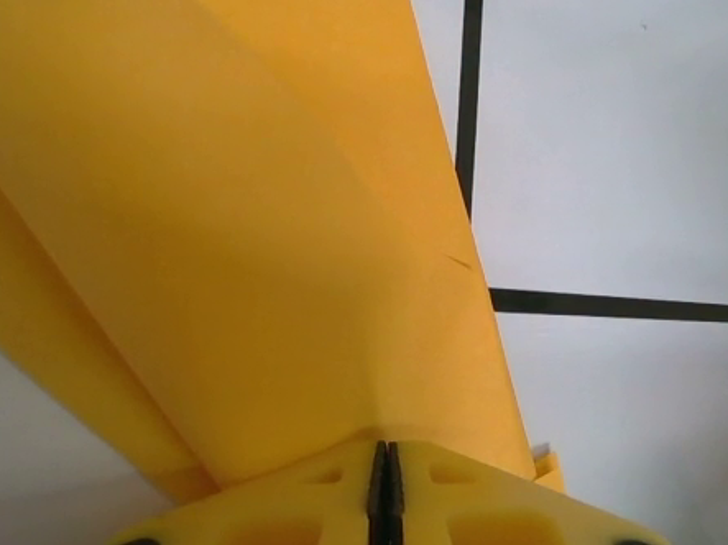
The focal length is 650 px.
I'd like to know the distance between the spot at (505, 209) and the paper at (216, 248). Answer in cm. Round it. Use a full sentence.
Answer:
The estimated distance from the paper at (216, 248) to the spot at (505, 209) is 5 cm.
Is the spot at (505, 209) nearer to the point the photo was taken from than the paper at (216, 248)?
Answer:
No.
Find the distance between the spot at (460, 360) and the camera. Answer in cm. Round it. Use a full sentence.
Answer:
From the viewpoint of this photo, the spot at (460, 360) is 10 cm away.
